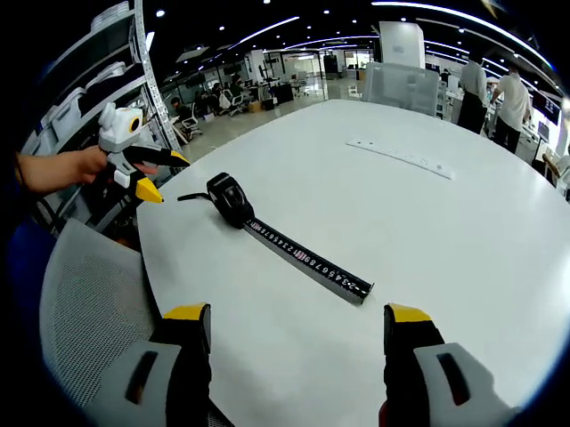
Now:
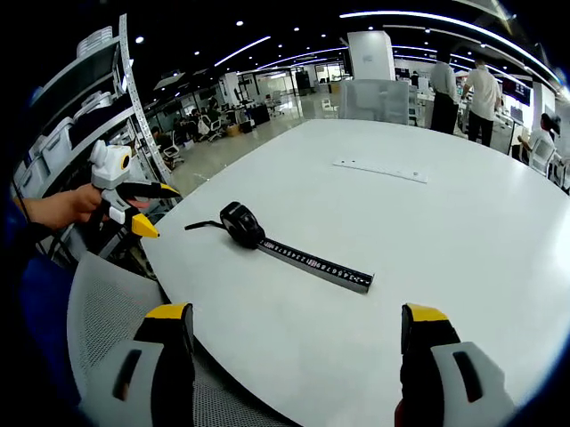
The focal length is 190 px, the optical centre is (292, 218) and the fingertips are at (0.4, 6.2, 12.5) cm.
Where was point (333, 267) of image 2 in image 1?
[324, 264]
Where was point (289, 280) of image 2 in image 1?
[274, 270]
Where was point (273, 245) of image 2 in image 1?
[260, 227]
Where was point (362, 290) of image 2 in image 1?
[357, 301]
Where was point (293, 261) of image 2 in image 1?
[279, 249]
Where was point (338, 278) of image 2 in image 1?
[329, 281]
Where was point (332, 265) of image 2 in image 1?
[324, 262]
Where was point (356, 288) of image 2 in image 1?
[349, 297]
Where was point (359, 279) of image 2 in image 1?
[354, 286]
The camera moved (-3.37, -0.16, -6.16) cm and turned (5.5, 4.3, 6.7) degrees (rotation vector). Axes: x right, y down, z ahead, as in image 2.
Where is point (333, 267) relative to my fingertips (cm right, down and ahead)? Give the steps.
In image 1: (324, 264)
Lens distortion: small
Without the rotation = (324, 264) rotated by (-5.5, -4.3, -6.7) degrees = (316, 280)
Parallax in x = 316 - 333 = -17 px
Pixels from centre = 316 - 292 = 24 px
Depth = (focal length * move right - pixels from centre * move ahead) / parallax = (190 * (-3.37) - 24 * (-6.16)) / (-17) = (-640.3 - (-147.84)) / (-17) = -492.46 / (-17) = 29.0 cm
Right of the camera: about 6.6 cm
Down from the camera: about 7.8 cm
From the fingertips = (right, down, depth) - fingertips = (6.6, 7.8, 29.0) - (0.4, 6.2, 12.5) = (6.2, 1.6, 16.5) cm
Would closing now pinch that exact spot? no
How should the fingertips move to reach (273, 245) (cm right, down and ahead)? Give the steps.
In image 1: (260, 227)
Lens distortion: small
Without the rotation = (260, 227) rotated by (-5.5, -4.3, -6.7) degrees = (247, 250)
Parallax in x = 247 - 273 = -26 px
Pixels from centre = 247 - 292 = -45 px
Depth = (focal length * move right - pixels from centre * move ahead) / parallax = (190 * (-3.37) - (-45) * (-6.16)) / (-26) = (-640.3 - 277.2) / (-26) = -917.5 / (-26) = 35.3 cm
Right of the camera: about -3.5 cm
Down from the camera: about 5.2 cm
From the fingertips = (right, down, depth) - fingertips = (-3.5, 5.2, 35.3) - (0.4, 6.2, 12.5) = (-3.9, -1.0, 22.8) cm
Would closing now pinch that exact spot? no
